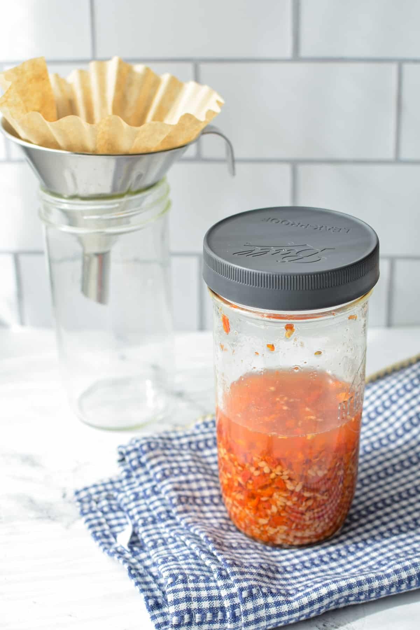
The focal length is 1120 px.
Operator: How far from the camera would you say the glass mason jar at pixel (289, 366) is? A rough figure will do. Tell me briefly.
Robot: About 63 centimeters.
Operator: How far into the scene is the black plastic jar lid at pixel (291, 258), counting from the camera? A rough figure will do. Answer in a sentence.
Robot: It's roughly 58 centimeters from the lens.
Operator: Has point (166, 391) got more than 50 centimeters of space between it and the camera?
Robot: yep
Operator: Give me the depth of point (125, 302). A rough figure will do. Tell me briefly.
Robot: Around 81 centimeters.
